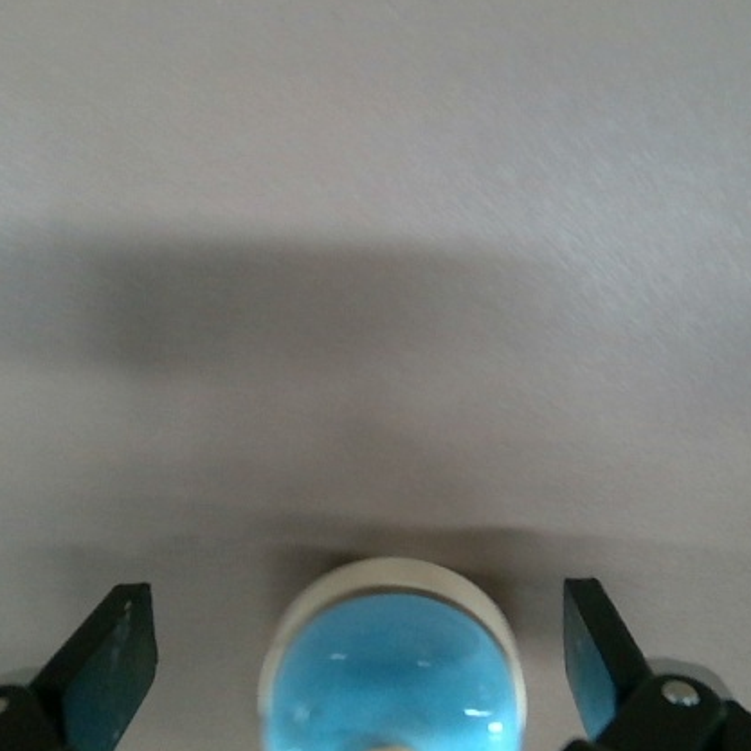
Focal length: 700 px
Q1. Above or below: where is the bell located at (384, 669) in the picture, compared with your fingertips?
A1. In the picture, the bell located at (384, 669) is below the fingertips.

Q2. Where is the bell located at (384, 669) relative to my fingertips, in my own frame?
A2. Right: 1 centimeter, down: 0 centimeters, back: 2 centimeters.

